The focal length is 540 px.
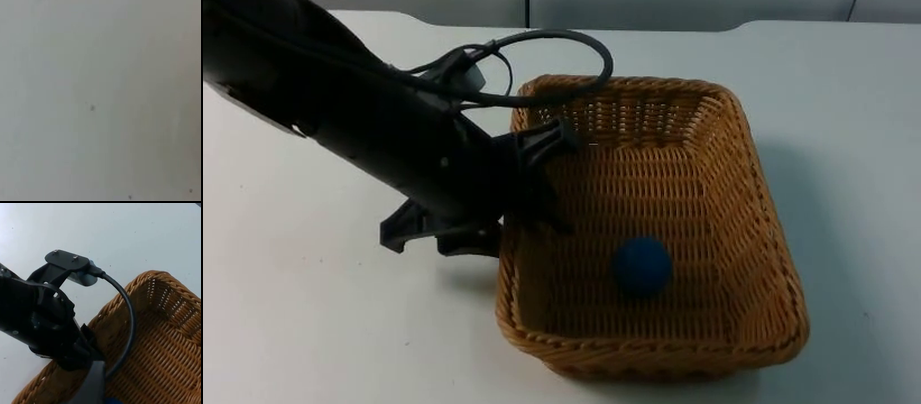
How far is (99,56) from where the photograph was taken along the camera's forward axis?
0.359ft

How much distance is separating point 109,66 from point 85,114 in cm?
1.1

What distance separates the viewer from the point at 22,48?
9.9cm

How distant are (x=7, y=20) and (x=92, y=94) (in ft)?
0.074

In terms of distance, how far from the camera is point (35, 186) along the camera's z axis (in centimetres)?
10.2

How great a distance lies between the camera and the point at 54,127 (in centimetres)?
10.4

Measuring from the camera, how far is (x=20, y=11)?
99 mm

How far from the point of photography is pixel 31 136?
0.101 metres

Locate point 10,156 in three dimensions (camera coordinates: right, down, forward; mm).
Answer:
(-16, 10, 99)

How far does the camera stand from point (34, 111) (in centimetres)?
10.1

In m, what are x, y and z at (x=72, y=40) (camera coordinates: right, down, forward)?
(-0.005, -0.012, 0.106)

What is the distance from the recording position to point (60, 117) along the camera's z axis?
10.5 cm

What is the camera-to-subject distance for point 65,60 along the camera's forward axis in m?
0.105

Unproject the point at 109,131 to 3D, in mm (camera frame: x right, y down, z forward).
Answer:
(2, 6, 111)

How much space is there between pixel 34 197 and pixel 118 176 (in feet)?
0.066

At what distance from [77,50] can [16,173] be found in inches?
1.04
